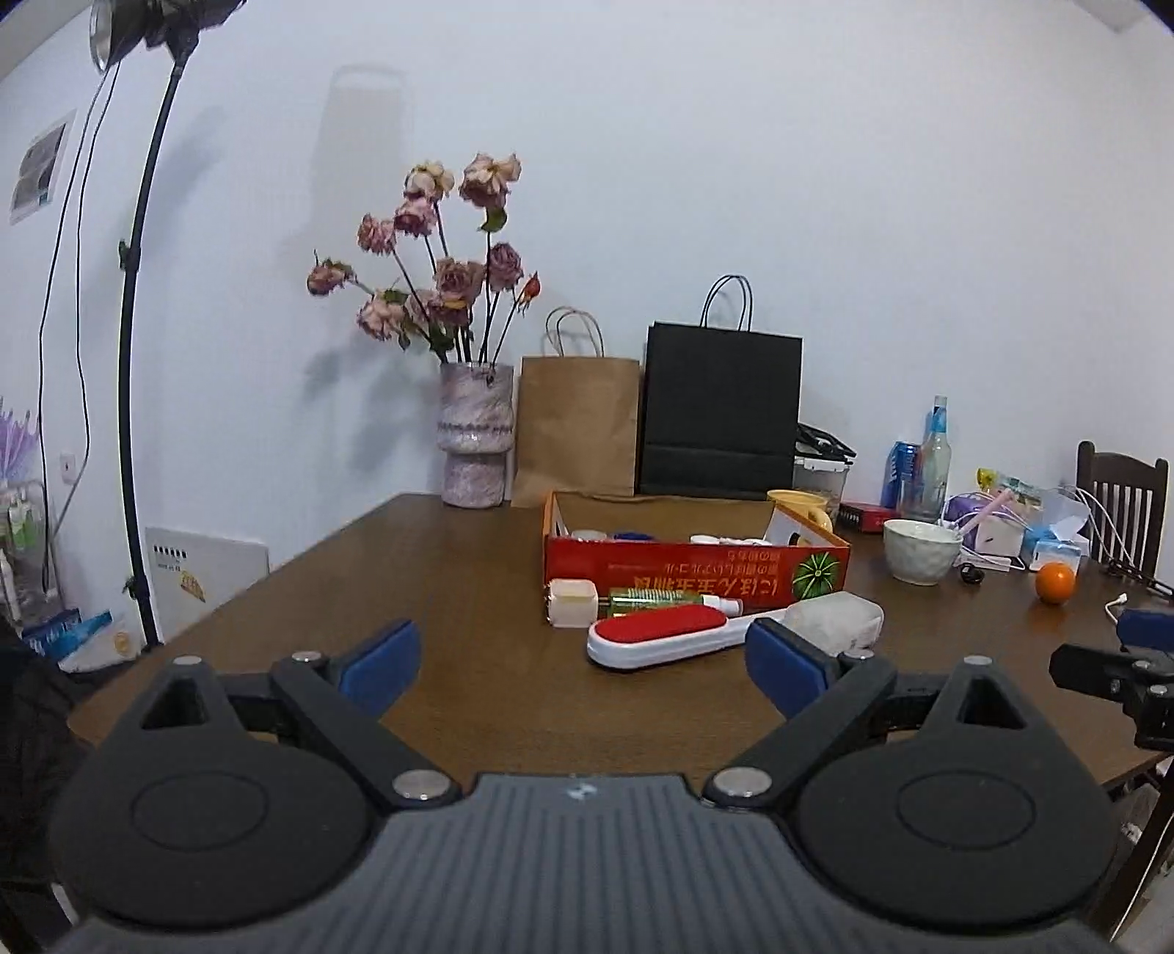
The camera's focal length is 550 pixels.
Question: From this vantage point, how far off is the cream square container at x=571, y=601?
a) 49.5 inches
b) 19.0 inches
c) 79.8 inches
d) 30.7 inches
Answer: b

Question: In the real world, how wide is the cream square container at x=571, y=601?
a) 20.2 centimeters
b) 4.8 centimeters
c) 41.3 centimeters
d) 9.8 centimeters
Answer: b

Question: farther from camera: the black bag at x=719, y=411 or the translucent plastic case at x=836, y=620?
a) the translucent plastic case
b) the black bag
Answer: b

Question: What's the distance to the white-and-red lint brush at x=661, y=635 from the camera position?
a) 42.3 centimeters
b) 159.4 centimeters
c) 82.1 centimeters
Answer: a

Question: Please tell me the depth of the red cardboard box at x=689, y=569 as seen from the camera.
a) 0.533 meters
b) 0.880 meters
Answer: a

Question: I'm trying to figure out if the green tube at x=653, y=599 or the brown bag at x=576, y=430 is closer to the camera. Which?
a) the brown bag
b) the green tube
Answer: b

